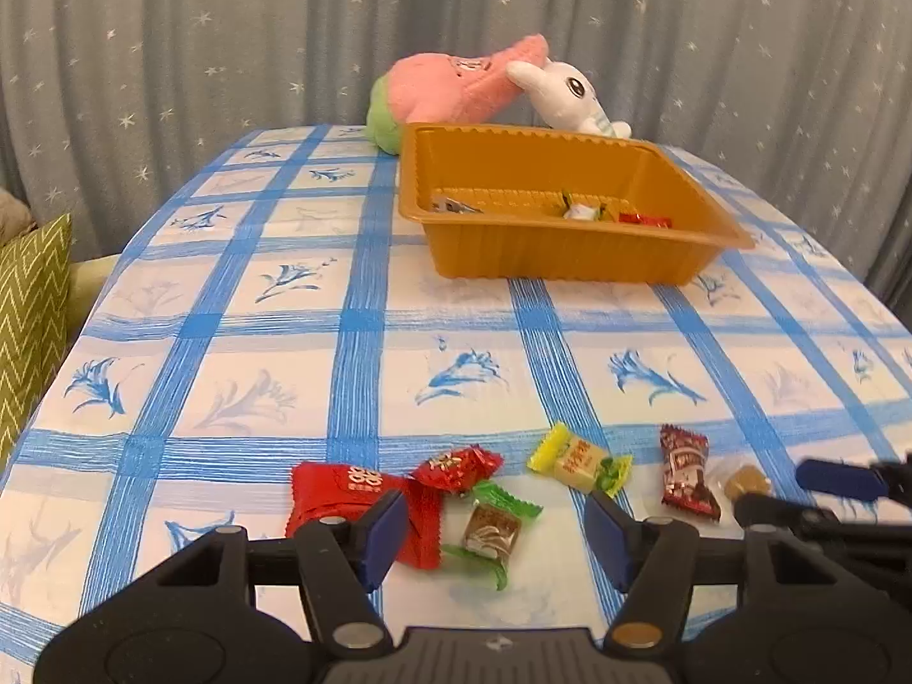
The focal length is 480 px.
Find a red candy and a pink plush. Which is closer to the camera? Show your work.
Red candy: at (455, 470), depth ≈ 19.8 cm
Pink plush: at (423, 87), depth ≈ 46.3 cm
Comparison: 19.8 < 46.3
Answer: red candy
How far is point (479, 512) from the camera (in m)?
0.189
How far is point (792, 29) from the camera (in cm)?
60.3
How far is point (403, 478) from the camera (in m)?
0.198
